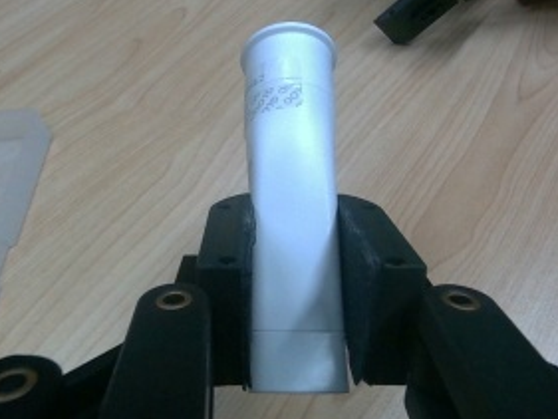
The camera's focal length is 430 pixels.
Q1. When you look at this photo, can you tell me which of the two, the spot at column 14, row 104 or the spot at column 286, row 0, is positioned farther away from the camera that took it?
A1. spot at column 286, row 0

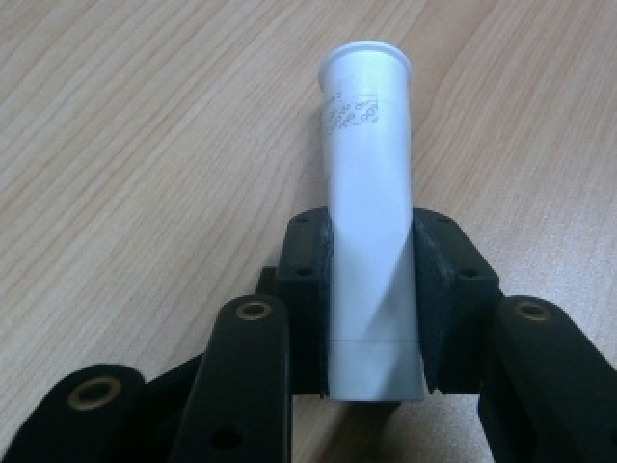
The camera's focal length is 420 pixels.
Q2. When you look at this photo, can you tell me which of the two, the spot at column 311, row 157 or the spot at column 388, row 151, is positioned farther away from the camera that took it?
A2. spot at column 311, row 157

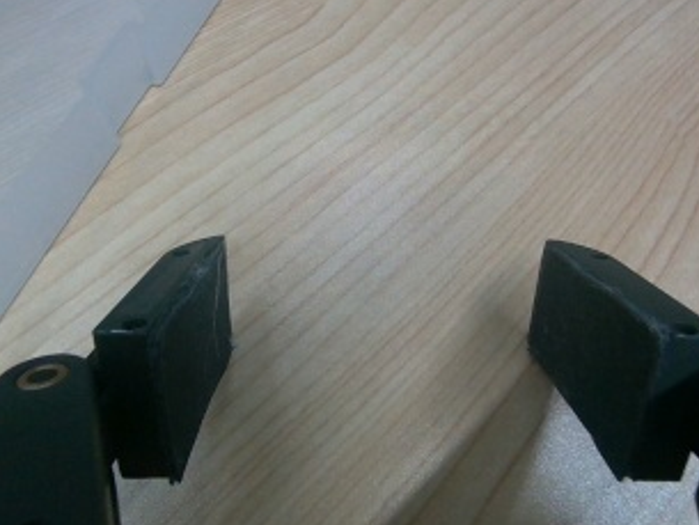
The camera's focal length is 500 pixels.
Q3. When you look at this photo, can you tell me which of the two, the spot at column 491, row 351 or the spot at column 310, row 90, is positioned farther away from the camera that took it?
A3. spot at column 310, row 90

